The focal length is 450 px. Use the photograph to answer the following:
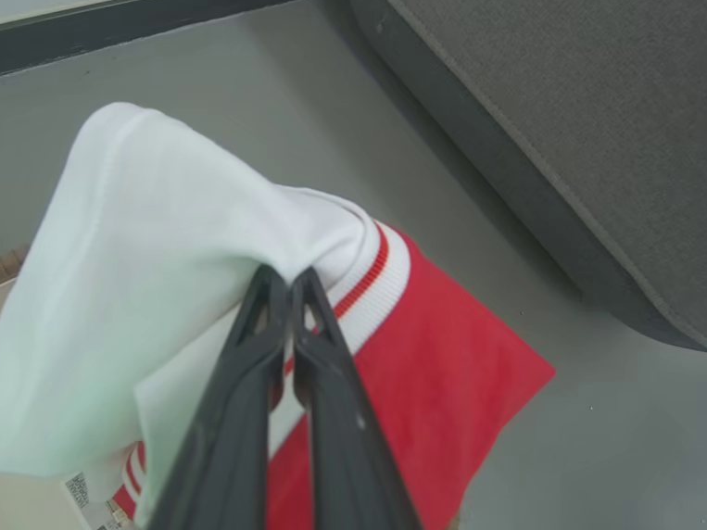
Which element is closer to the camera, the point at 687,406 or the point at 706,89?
the point at 706,89

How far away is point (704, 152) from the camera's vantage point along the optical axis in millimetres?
326

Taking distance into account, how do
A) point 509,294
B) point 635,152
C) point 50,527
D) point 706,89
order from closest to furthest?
point 50,527 → point 706,89 → point 635,152 → point 509,294

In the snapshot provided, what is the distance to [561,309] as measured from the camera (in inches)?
20.51

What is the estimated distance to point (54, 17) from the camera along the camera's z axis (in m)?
0.333

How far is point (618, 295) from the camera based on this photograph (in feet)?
1.381

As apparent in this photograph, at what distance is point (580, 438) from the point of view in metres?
0.470

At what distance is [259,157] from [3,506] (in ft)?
1.112

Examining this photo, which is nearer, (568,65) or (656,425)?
(568,65)

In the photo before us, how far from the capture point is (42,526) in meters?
0.252

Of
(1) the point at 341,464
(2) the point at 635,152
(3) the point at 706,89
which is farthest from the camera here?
(2) the point at 635,152

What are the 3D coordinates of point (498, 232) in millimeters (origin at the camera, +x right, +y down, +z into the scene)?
(159, -36, 521)

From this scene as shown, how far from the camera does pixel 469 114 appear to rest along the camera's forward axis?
0.434m

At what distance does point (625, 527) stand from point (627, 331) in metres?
0.206

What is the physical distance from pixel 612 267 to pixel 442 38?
245 millimetres

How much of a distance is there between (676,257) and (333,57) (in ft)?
1.251

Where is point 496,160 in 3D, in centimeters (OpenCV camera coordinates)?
(13.3, -9.8, 44.2)

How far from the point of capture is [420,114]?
21.10 inches

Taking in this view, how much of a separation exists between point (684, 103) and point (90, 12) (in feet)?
1.519

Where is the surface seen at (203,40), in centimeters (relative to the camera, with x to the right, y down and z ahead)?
(-15.5, -23.6, 44.4)

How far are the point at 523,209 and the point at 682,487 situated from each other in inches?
13.40

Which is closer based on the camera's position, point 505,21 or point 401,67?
point 505,21

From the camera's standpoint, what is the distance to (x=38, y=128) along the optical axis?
0.335 m
